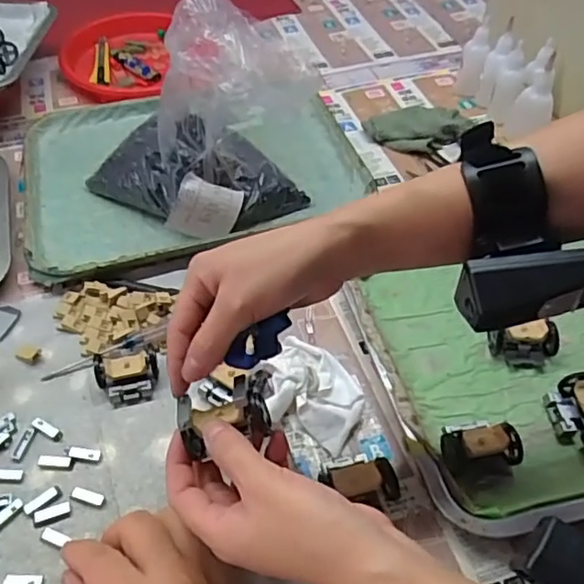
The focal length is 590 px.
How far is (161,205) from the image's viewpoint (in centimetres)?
55.6

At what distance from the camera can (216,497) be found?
0.32 m

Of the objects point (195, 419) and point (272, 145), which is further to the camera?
point (272, 145)

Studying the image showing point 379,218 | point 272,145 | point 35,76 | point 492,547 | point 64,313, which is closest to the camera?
point 379,218

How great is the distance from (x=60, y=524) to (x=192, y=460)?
13.0 centimetres

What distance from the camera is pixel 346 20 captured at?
2.940 ft

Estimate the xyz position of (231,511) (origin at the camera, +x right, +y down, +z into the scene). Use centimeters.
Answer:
(-3.1, 10.8, 29.7)

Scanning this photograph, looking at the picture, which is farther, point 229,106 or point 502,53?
point 502,53

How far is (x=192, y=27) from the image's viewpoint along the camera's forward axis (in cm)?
47.9

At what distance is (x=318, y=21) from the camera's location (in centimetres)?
90.2

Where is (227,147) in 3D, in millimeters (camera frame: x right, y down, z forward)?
(-67, -151, 606)

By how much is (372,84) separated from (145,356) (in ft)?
1.65

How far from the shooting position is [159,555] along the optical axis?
0.33 meters

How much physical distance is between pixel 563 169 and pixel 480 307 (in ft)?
0.27

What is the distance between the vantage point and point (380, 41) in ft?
2.79

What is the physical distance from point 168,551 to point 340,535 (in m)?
0.11

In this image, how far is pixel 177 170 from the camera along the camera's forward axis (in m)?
0.55

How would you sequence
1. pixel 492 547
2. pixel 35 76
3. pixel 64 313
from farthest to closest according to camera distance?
pixel 35 76 > pixel 64 313 > pixel 492 547

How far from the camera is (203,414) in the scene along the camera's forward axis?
343 mm

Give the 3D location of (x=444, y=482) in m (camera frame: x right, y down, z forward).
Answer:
(0.098, 0.123, 0.399)

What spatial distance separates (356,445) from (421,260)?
162 mm

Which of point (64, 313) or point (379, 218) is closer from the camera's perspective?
point (379, 218)

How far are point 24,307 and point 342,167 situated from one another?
347 mm
